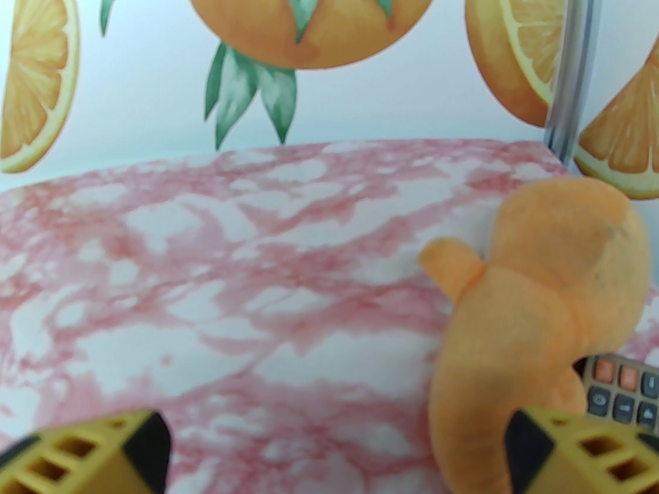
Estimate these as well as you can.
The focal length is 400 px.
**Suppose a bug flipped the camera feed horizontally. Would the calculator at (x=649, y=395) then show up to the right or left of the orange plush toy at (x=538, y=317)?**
left

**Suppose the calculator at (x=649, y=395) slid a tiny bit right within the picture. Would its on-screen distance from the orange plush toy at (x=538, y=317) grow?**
yes

